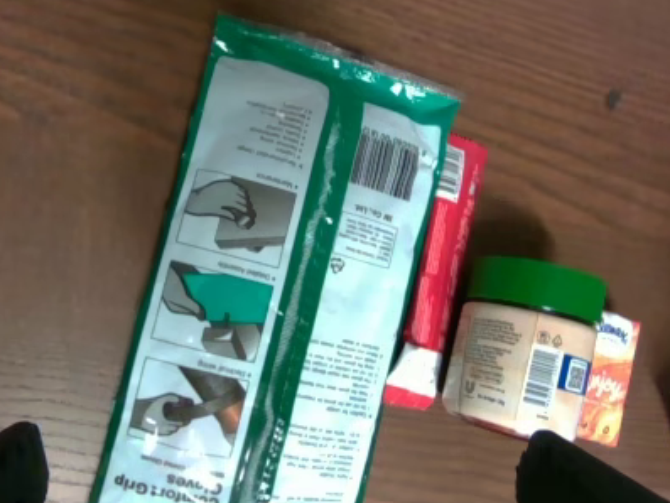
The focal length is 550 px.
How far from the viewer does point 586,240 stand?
0.353m

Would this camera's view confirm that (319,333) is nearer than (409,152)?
Yes

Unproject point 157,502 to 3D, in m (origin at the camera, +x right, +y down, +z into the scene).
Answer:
(-0.084, 0.119, 0.250)

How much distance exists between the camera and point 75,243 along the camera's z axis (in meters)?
0.256

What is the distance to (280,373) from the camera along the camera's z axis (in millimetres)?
267

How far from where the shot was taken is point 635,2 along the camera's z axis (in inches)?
14.78

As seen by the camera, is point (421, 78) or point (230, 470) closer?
point (230, 470)

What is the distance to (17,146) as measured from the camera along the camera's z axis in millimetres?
249

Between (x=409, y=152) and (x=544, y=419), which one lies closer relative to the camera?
(x=544, y=419)

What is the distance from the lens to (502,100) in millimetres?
339

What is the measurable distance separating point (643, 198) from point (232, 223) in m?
0.271

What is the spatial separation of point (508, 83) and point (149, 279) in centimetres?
23.9

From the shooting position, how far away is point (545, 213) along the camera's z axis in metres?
0.345

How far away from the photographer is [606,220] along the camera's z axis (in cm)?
35.9

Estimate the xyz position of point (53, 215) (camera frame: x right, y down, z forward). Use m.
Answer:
(-0.136, -0.017, 0.253)

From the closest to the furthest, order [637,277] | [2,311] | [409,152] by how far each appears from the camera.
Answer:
[2,311] < [409,152] < [637,277]

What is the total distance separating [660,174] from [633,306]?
89 mm

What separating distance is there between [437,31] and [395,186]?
10.2 centimetres

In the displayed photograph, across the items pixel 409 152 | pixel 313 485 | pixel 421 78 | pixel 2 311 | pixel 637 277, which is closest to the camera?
pixel 2 311

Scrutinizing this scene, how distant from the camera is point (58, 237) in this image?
0.253 meters

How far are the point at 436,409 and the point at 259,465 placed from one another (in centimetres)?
10.9

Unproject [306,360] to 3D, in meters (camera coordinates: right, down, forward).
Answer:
(-0.015, 0.054, 0.272)
